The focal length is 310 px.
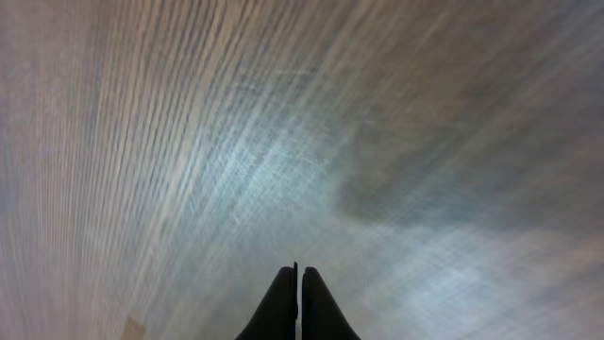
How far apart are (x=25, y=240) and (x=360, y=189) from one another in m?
0.236

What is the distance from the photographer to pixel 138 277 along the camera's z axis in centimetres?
17.9

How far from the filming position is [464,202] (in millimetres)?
94

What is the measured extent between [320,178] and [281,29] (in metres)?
0.049

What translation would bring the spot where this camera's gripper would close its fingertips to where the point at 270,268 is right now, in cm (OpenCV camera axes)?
(-1.3, 1.0, 4.2)

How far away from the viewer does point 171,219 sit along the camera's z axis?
144 millimetres

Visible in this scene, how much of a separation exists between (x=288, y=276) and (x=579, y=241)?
0.085 m

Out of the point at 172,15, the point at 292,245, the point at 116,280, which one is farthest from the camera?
the point at 116,280

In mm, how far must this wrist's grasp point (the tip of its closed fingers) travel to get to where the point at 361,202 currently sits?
34

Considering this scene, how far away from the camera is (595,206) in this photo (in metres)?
0.083

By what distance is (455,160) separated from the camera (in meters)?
0.089

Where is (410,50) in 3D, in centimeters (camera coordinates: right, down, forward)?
(2.9, -3.1, 8.0)

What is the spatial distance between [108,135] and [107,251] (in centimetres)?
8.2

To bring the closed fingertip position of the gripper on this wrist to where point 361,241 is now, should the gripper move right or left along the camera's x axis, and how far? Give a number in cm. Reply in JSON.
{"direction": "right", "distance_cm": 2.4}

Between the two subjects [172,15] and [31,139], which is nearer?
[172,15]

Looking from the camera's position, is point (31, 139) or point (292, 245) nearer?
point (292, 245)

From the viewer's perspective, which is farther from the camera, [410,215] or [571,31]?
[410,215]

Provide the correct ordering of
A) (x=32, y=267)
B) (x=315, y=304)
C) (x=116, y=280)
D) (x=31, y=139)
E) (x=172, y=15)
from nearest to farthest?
(x=315, y=304) → (x=172, y=15) → (x=31, y=139) → (x=116, y=280) → (x=32, y=267)

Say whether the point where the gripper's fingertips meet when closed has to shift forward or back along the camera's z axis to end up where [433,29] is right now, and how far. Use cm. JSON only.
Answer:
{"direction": "back", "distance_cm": 1.8}

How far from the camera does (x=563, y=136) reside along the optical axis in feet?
0.255

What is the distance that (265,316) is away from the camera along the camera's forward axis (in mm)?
63

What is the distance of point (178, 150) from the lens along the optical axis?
123mm

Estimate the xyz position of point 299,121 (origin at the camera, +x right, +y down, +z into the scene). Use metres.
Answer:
(0.000, -0.016, 0.100)

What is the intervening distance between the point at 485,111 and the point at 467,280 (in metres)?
0.061

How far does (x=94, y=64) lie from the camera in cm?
11.8

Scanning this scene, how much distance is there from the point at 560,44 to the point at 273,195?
0.306 feet

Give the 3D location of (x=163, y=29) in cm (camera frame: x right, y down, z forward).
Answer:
(-4.5, -4.6, 10.1)
